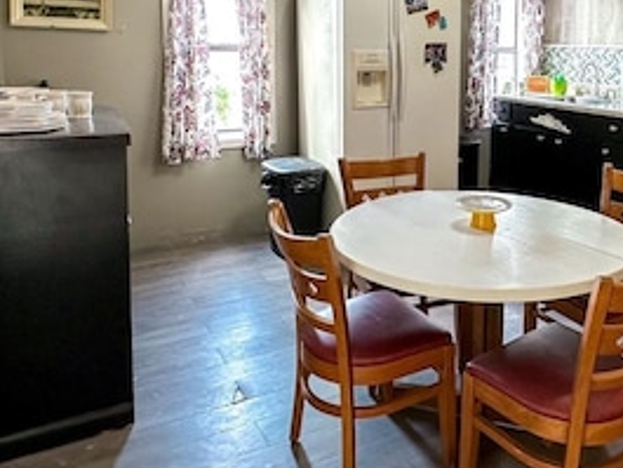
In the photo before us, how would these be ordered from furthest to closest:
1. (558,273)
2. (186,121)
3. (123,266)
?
1. (186,121)
2. (123,266)
3. (558,273)

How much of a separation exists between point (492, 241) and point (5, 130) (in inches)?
65.5

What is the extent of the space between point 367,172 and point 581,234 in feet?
3.41

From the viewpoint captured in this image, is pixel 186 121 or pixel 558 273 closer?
pixel 558 273

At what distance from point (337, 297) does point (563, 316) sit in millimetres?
1218

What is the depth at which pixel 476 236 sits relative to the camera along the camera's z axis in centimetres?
212

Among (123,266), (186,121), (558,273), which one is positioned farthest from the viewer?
(186,121)

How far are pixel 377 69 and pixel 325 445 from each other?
2.40 meters

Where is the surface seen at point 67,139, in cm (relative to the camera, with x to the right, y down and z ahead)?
(-79, -34, 230)

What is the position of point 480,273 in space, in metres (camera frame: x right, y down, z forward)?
(0.50, 0.11, 1.82)

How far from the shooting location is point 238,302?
362 centimetres

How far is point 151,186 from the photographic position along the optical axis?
4.40m

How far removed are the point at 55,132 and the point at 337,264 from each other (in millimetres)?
1168

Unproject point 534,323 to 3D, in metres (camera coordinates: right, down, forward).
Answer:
(0.97, 0.37, 2.69)

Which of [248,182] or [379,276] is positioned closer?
[379,276]

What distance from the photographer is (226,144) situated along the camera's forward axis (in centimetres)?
449

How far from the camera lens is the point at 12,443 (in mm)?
2521

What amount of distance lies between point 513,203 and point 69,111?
186cm

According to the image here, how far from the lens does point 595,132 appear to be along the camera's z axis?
4.08m

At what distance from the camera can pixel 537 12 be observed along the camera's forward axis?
516cm

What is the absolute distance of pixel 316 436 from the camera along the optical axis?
2.46 meters

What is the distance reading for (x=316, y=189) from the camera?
4.26 metres
